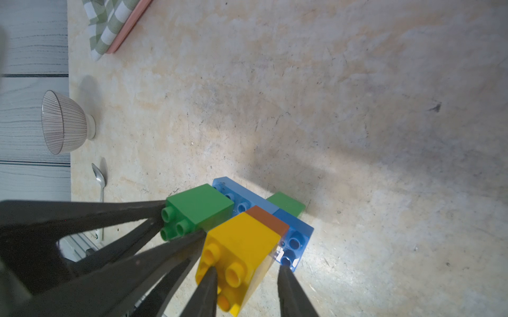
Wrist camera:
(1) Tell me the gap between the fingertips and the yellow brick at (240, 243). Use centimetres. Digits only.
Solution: 1.8
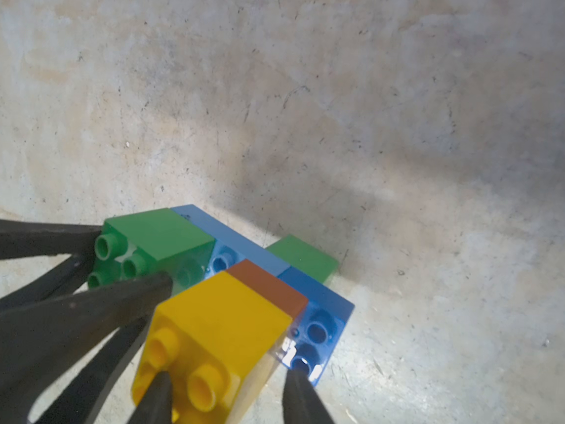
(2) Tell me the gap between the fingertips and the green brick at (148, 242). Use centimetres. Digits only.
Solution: 5.4
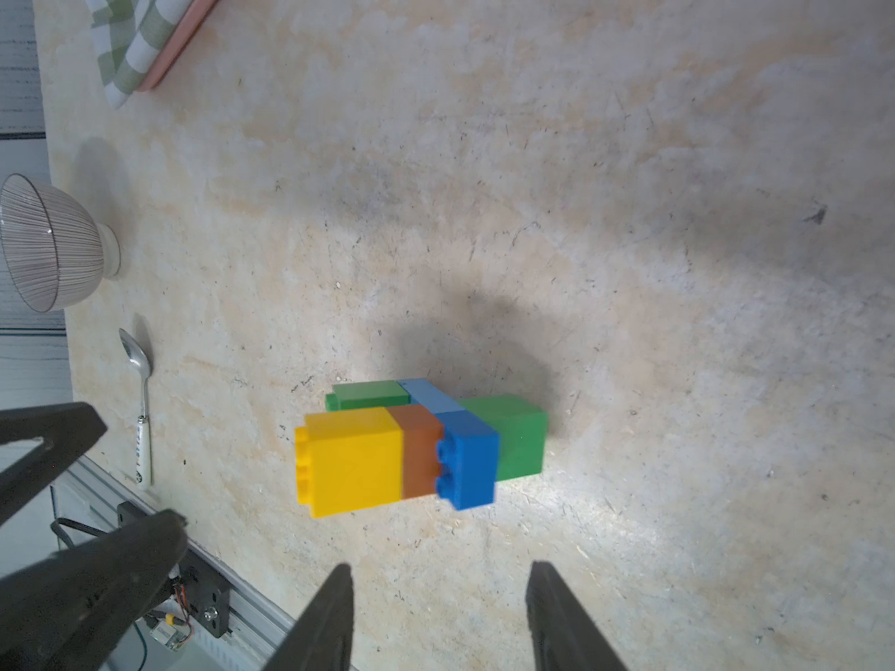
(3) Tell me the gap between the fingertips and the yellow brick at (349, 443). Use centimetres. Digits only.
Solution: 6.6
